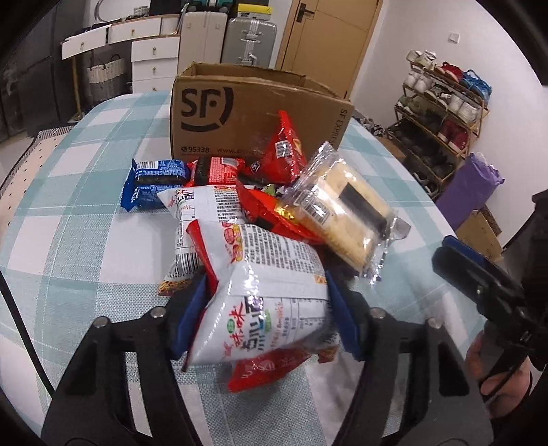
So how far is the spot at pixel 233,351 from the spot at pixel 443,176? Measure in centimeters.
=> 161.6
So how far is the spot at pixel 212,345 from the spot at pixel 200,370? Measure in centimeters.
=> 6.6
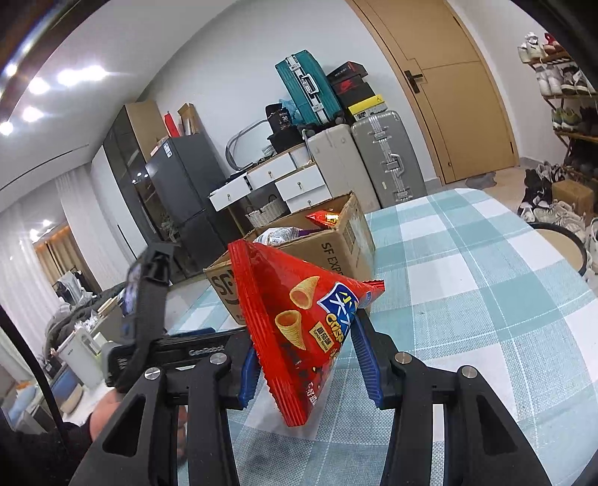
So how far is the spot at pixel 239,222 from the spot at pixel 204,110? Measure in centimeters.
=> 137.1
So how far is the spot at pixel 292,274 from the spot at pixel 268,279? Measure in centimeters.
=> 1.1
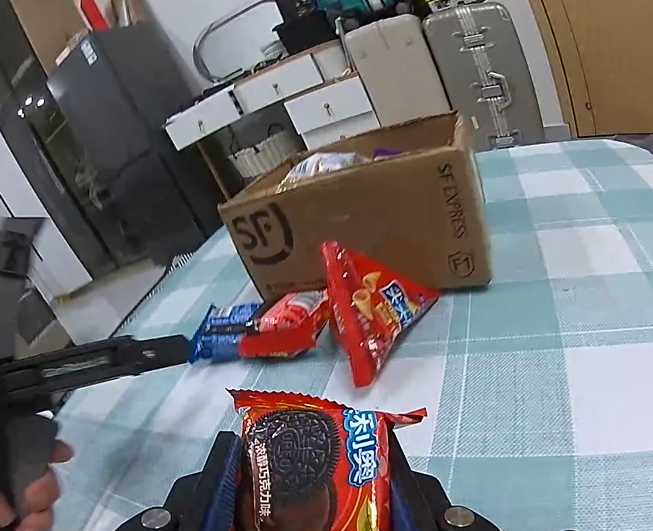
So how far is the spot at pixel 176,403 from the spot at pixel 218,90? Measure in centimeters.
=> 178.1
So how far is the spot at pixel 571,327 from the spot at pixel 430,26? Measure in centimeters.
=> 150.1
